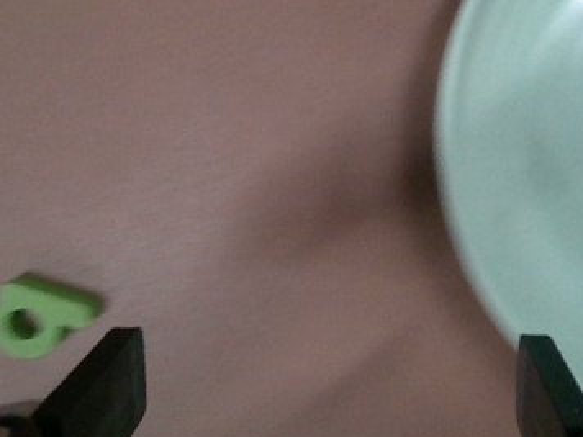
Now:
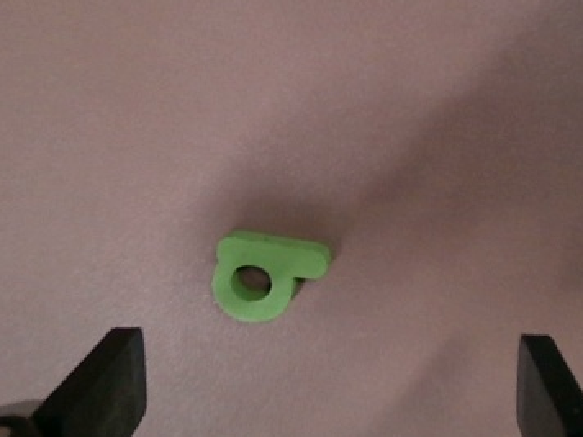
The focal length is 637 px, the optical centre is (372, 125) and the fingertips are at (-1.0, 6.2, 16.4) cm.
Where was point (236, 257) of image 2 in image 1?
[14, 301]
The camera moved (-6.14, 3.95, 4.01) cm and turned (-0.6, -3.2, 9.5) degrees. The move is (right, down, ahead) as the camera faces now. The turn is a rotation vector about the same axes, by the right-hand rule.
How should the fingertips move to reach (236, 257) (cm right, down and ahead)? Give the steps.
In image 1: (14, 301)
Lens distortion: small
Corrected for the turn = (14, 301) rotated by (0.6, 3.2, -9.5) degrees = (92, 341)
Disparity in x = 92 - 236 = -144 px
Pixels from centre = 92 - 372 = -280 px
Depth = (focal length * move right - pixels from centre * move ahead) / disparity = (637 * (-6.14) - (-280) * 4.01) / (-144) = (-3911.18 - (-1122.8)) / (-144) = -2788.38 / (-144) = 19.4 cm
Right of the camera = (x - centre x) * depth / focal length = (236 - 372) * 19.4 / 637 = -4.1 cm
Down from the camera = (y - centre y) * depth / focal length = (257 - 125) * 19.4 / 637 = 4.0 cm
From the fingertips = (right, down, depth) - fingertips = (-4.1, 4.0, 19.4) - (-1.0, 6.2, 16.4) = (-3.1, -2.2, 3.0) cm
Between the fingers? no
